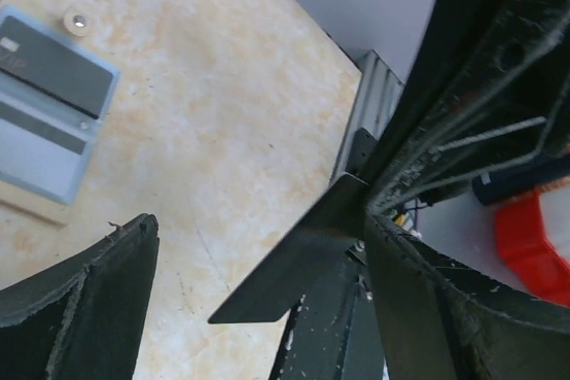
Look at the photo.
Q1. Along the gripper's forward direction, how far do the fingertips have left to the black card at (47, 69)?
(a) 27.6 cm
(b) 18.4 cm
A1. b

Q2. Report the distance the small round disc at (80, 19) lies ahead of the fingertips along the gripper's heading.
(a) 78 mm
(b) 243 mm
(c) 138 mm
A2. b

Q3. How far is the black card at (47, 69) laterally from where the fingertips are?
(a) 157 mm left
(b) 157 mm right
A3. a

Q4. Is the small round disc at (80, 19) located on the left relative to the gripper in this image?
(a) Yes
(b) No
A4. a

